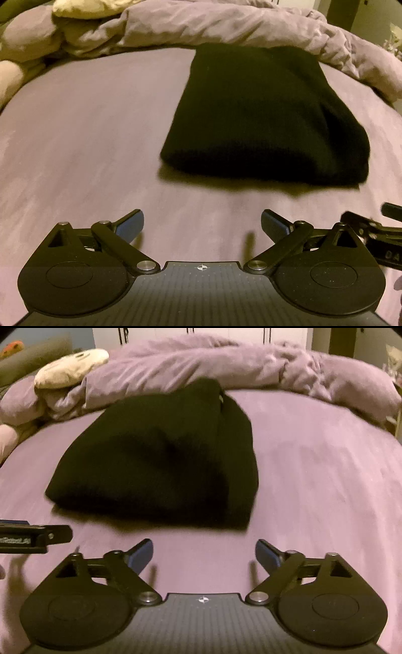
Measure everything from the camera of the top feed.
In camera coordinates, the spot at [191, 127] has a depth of 180 millimetres.
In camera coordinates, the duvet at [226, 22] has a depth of 401 millimetres.
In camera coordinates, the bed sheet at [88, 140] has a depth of 229 millimetres.
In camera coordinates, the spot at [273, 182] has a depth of 204 millimetres.
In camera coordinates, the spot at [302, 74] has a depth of 236 millimetres.
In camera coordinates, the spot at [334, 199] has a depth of 195 millimetres.
